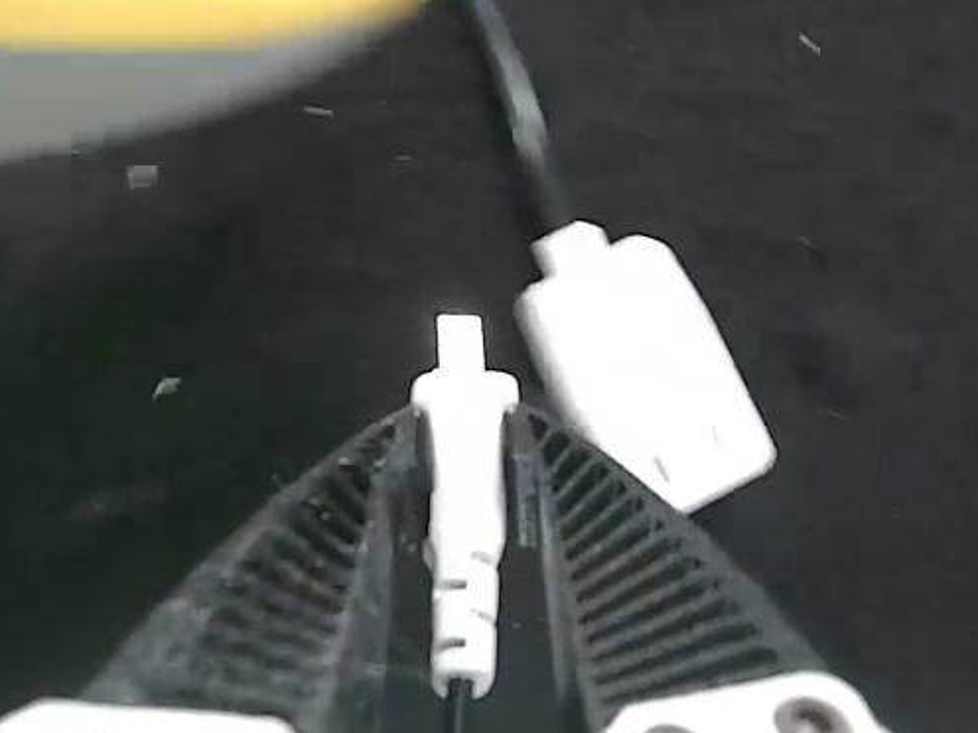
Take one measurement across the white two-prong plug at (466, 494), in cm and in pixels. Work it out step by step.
Physical span ~ 5.3 cm
Opposite edges: (466, 316), (466, 680)
Span in the image = 680 - 316 = 364 px
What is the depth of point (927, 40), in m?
0.199
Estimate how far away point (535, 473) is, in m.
0.115
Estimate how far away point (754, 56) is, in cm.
19.1
